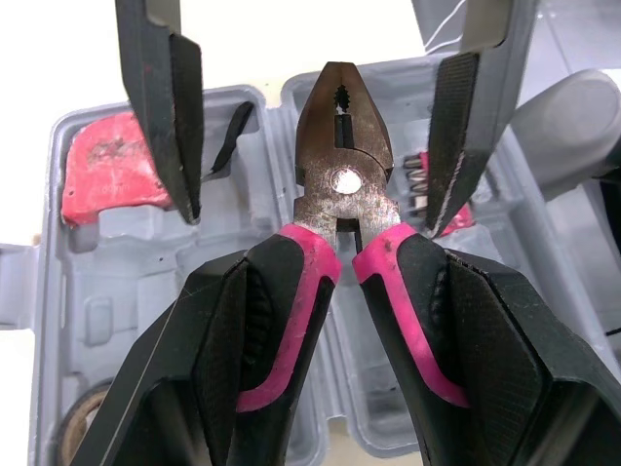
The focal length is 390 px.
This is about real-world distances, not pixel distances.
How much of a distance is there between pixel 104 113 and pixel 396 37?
0.628ft

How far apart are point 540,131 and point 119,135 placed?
331 millimetres

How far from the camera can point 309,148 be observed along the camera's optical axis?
0.101 meters

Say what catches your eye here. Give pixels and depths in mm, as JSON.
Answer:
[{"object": "pliers", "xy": [342, 165], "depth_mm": 98}, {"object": "red tape measure", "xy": [110, 170], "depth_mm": 200}]

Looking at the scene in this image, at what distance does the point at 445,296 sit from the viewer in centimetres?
7.7

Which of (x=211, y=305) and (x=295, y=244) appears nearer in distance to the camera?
(x=211, y=305)

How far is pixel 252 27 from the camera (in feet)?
0.858

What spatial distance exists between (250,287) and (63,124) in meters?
0.196

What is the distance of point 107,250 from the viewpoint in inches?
7.58

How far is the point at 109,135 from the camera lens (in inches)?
8.14

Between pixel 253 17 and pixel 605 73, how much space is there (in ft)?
0.927

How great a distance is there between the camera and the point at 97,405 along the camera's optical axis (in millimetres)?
166

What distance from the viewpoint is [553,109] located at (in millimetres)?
327

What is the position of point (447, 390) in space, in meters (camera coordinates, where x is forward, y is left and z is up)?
(0.068, -0.024, -0.028)

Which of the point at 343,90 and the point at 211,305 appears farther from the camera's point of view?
the point at 343,90

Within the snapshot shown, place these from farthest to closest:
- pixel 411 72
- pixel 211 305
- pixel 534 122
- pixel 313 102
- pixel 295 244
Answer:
pixel 534 122 > pixel 411 72 > pixel 313 102 > pixel 295 244 > pixel 211 305

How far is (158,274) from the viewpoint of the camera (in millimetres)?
189

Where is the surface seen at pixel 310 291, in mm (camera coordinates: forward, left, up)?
(77, 0, -12)
